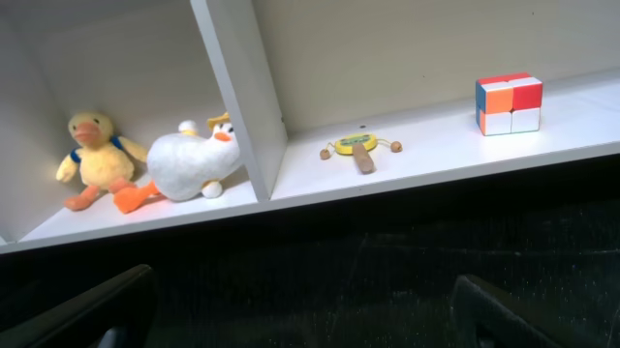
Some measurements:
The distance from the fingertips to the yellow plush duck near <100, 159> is 42.5 cm.
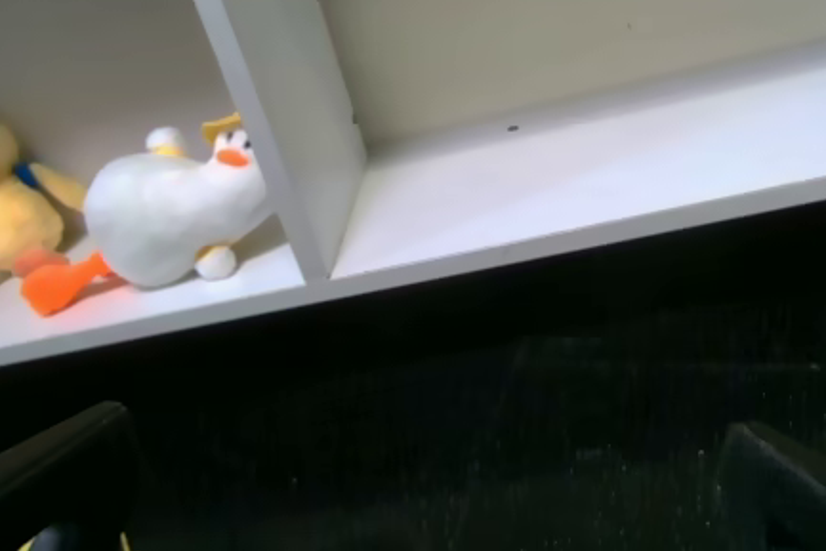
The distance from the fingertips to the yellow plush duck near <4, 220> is 42.8 cm.
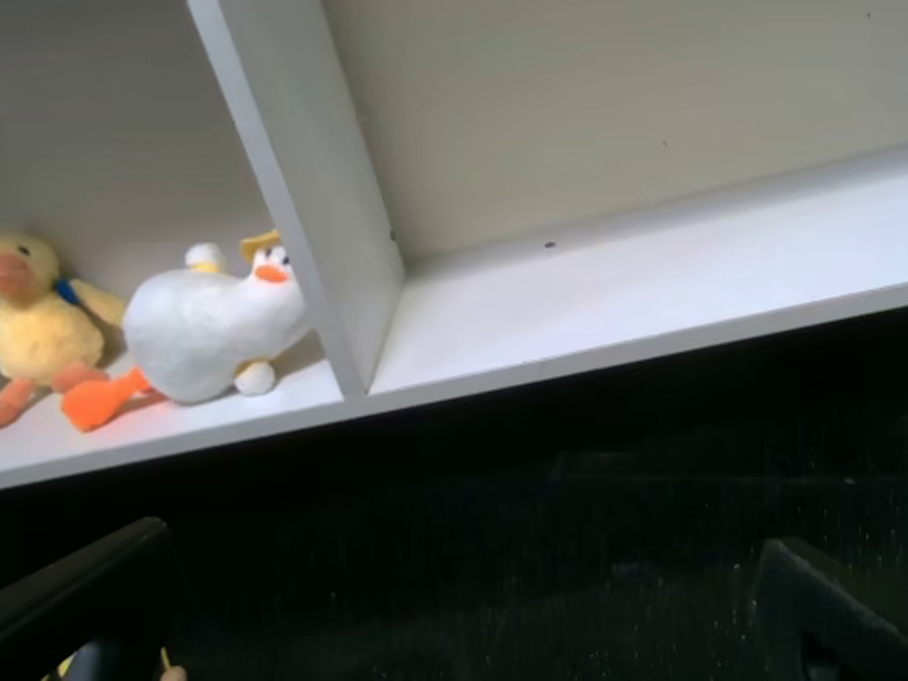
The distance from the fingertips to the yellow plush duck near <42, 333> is 43.0 cm.
